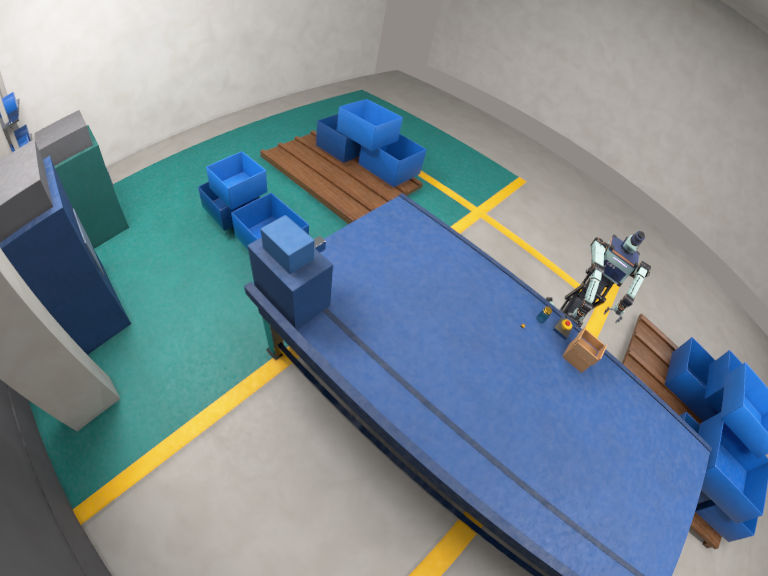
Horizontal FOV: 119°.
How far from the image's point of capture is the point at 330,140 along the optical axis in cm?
462.0

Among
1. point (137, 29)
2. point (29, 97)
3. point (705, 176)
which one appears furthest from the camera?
point (705, 176)

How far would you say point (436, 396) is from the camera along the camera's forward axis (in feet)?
7.066

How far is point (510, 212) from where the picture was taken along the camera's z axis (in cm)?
494.0

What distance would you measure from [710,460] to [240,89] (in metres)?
7.997

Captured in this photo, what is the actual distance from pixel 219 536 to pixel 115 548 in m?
0.923

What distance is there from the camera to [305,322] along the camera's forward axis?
2.306 m

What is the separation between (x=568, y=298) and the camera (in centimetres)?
330.7

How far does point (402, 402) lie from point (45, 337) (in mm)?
2340

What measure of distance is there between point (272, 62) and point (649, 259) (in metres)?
7.279

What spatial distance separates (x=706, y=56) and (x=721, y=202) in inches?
118.37

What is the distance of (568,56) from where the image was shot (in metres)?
6.104

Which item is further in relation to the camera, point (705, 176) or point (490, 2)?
point (490, 2)

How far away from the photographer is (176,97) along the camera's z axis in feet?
15.012

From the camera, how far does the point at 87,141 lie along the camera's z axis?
266.9 cm

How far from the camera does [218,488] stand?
232.0 cm

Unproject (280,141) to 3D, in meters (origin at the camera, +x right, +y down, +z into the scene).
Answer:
(-1.573, -2.226, 5.156)

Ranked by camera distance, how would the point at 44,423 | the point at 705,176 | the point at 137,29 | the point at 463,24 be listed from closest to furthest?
the point at 44,423
the point at 137,29
the point at 705,176
the point at 463,24

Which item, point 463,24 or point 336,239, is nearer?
point 336,239

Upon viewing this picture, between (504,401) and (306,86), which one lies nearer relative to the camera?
(504,401)

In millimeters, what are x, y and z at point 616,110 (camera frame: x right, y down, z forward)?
(4891, -3734, 6061)

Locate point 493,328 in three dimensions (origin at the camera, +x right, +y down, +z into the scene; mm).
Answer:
(778, 288, 2532)

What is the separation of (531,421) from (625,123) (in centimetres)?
716.9
